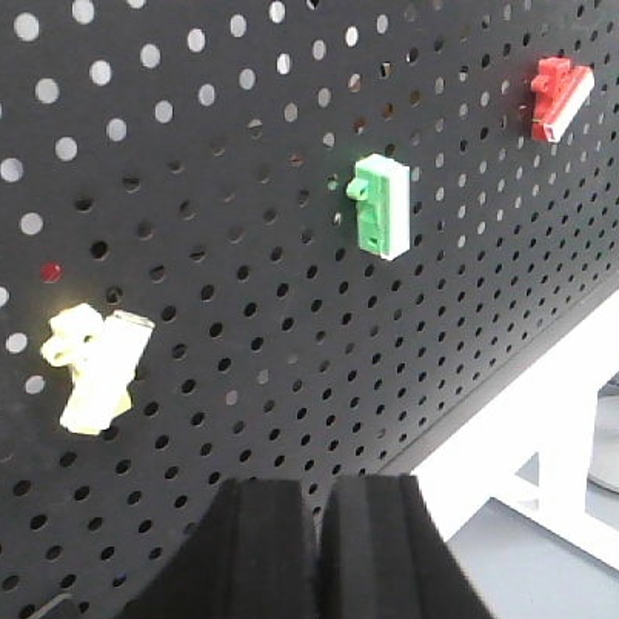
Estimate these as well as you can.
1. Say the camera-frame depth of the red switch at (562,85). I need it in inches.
13.8 inches.
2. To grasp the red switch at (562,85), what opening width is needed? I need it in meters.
0.022 meters.
